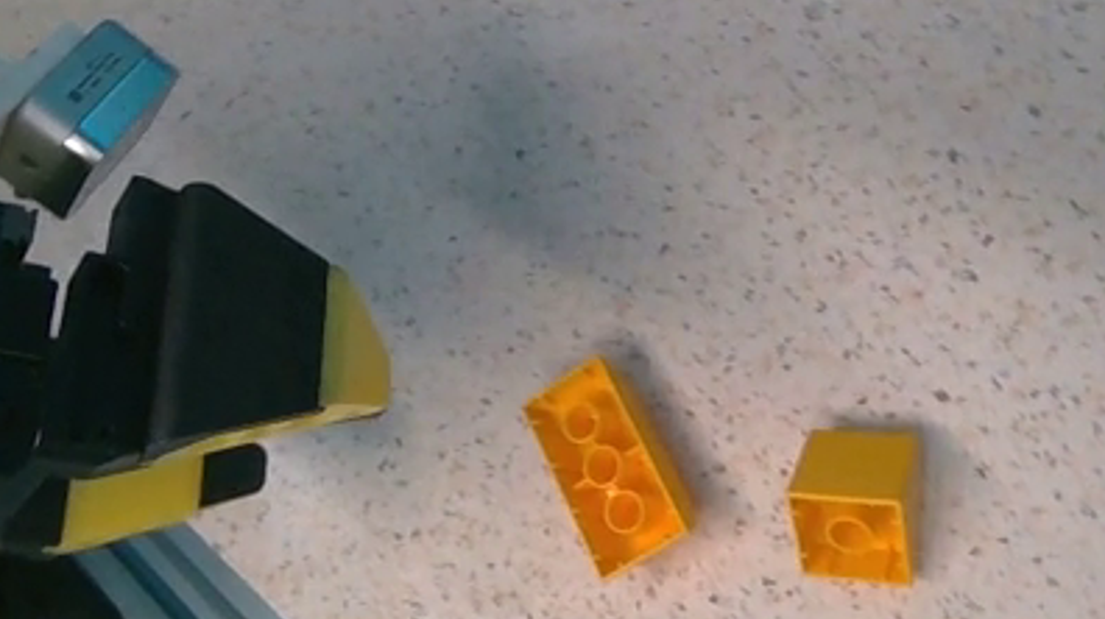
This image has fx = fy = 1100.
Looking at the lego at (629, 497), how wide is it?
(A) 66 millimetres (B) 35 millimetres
(B)
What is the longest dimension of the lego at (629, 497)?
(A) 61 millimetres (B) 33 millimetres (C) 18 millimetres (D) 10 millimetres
(A)
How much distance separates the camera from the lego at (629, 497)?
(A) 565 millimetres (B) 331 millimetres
(B)
